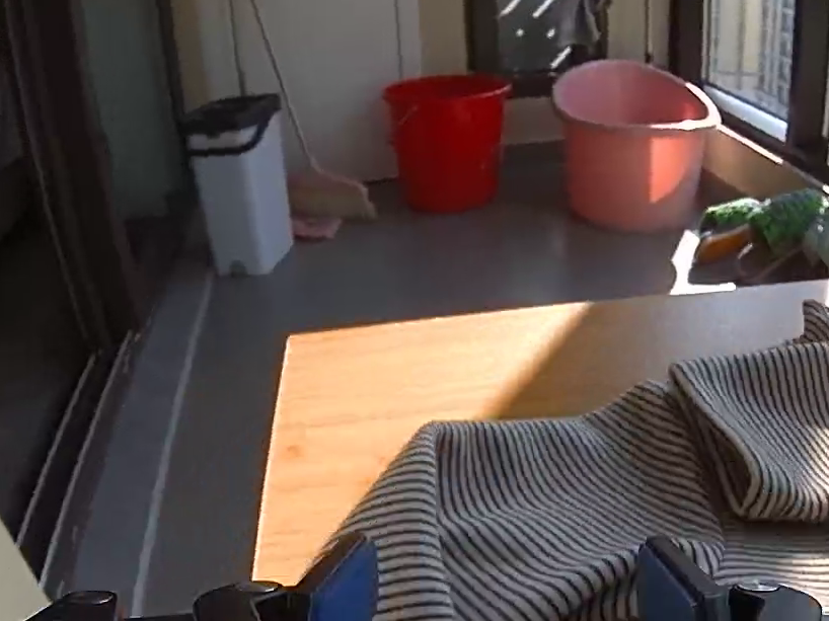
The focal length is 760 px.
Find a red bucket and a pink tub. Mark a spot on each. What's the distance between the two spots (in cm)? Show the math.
Red bucket: at (445, 141), depth ≈ 185.6 cm
Pink tub: at (632, 144), depth ≈ 170.3 cm
Gap across the image ≈ 45.1 cm
Depth gap = 185.6 − 170.3 = 15.3 cm
Distance = √(gap across the image² + depth gap²) = √(45.1² + 15.3²) = 47.6 cm
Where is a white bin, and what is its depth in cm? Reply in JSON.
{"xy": [236, 181], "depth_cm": 156.2}
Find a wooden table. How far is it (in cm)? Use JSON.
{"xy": [399, 389], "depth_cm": 36.1}
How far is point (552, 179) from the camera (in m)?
2.135
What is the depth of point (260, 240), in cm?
165.8
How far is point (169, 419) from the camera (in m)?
1.204
